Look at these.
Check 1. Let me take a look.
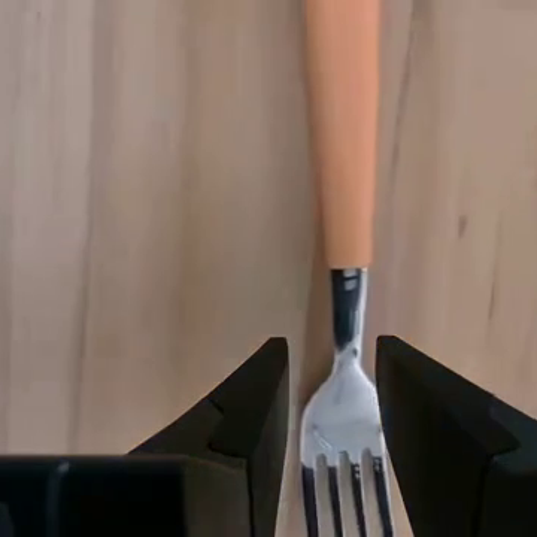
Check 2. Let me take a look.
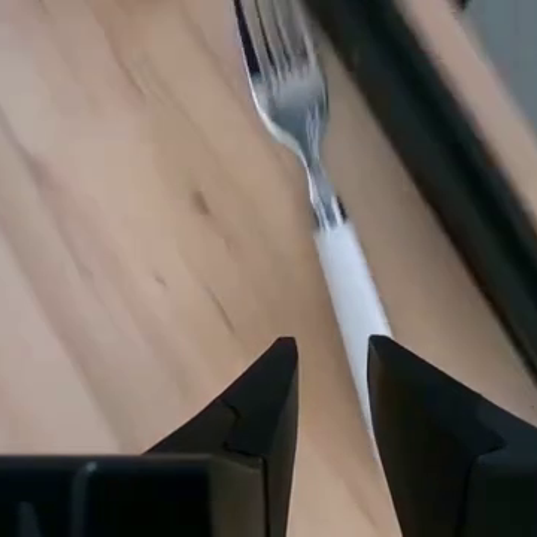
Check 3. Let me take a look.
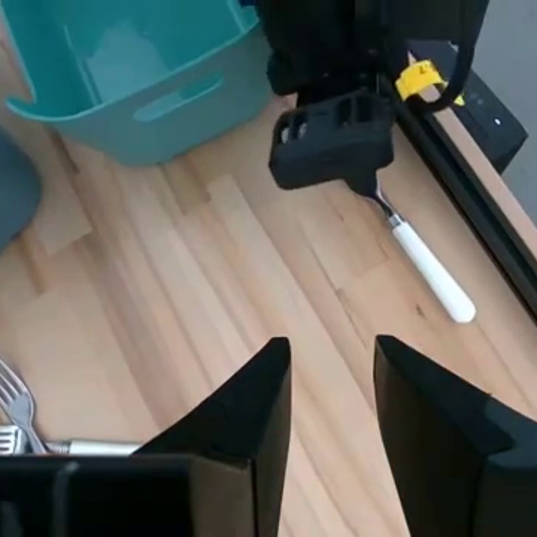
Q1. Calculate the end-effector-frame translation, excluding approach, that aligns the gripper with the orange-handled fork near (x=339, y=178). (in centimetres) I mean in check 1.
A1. right 0.1 cm, then up 3.5 cm

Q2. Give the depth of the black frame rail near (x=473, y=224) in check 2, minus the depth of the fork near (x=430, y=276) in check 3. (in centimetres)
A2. -20.1 cm

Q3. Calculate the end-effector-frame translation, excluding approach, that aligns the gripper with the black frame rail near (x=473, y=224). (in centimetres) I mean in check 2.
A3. right 4.6 cm, then up 1.6 cm

